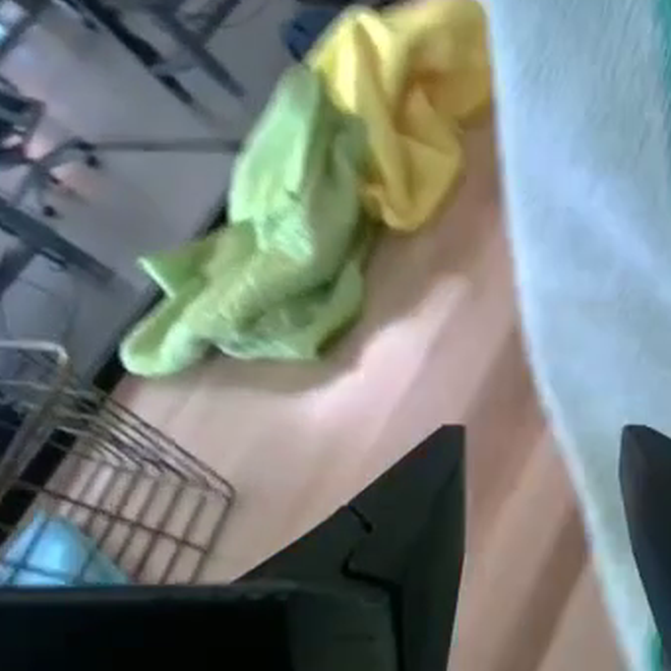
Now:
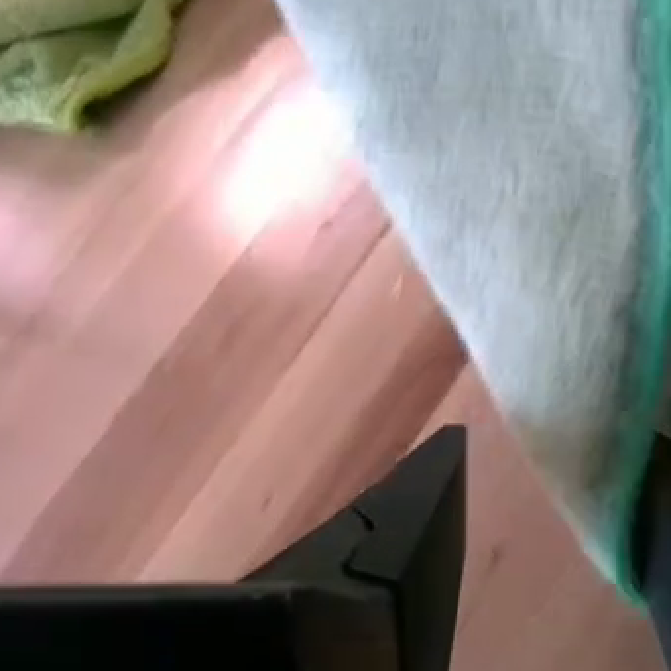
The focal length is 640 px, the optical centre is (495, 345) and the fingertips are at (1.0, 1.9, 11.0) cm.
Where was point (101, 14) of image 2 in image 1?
[317, 282]
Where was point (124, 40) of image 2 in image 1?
[335, 295]
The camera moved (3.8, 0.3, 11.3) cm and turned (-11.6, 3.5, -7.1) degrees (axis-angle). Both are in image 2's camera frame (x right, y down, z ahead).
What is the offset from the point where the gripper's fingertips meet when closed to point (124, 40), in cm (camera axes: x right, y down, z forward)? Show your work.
Same point in image 1: (335, 295)
Lens distortion: small
With the camera's turn undone = (335, 295) rotated by (11.6, -3.5, 7.1) degrees = (301, 135)
Shift in x = 301 - 124 = 177 px
Pixels from centre = 301 - 495 = -194 px
Depth = (focal length * move right - pixels from centre * move ahead) / shift = (640 * 3.8 - (-194) * 11.3) / 177 = (2432 - (-2192.2)) / 177 = 4624.2 / 177 = 26.1 cm
Right of the camera: about -15.3 cm
Down from the camera: about -12.6 cm
From the fingertips = (right, down, depth) - fingertips = (-15.3, -12.6, 26.1) - (1.0, 1.9, 11.0) = (-16.3, -14.5, 15.1) cm
Is that point where the fingertips would close? no
